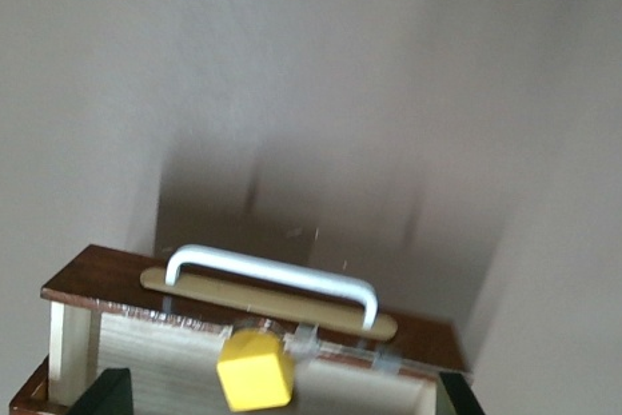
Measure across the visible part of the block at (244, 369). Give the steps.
Actual size: about 6.6 cm
Edges: (216, 369), (294, 369)
Size in pixels = 294 - 216 = 78 px
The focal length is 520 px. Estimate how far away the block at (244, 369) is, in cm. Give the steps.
Distance from the camera = focal length * actual size / size in pixels = 520 * 6.6 / 78 = 44.0 cm
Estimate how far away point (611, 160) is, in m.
0.517
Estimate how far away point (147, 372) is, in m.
0.482
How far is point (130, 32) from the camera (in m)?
0.489
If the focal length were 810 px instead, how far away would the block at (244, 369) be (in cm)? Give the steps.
Distance from the camera = focal length * actual size / size in pixels = 810 * 6.6 / 78 = 68.5 cm
